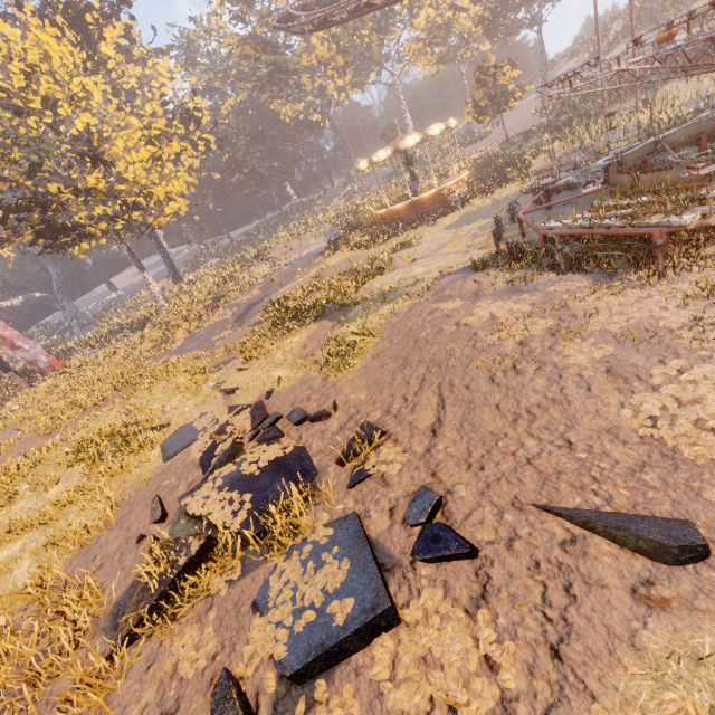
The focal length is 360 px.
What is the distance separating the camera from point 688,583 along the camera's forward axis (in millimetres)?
3184

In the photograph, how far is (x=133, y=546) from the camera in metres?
6.74

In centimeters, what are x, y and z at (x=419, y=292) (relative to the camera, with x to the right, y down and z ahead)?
(202, -213, 1163)

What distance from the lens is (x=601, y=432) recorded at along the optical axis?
4867mm

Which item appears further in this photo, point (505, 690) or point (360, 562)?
point (360, 562)

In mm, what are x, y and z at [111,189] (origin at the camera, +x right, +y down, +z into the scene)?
(-16591, -11324, 24078)

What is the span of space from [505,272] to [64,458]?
552 inches

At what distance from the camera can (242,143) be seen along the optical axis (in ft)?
197

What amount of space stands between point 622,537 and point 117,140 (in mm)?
30042

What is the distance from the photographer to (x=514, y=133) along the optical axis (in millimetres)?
39094

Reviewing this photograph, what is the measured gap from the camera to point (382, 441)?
5984 millimetres

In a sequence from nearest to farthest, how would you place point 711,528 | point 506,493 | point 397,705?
point 397,705, point 711,528, point 506,493

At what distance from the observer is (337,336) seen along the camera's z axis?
11.6m

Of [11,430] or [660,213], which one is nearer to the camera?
[660,213]

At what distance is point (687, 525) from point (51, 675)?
8.10 meters

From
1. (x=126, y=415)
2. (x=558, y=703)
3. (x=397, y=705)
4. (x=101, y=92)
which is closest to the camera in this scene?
(x=558, y=703)

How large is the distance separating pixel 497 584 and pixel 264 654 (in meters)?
2.74

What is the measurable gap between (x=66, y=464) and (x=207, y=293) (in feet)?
72.6

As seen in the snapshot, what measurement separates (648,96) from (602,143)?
9.86 m

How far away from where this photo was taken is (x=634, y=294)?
667cm

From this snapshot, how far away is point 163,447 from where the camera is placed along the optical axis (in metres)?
9.95

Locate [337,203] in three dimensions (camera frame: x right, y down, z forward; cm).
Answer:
(-340, -2673, 6222)

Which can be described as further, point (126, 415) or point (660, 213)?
point (126, 415)
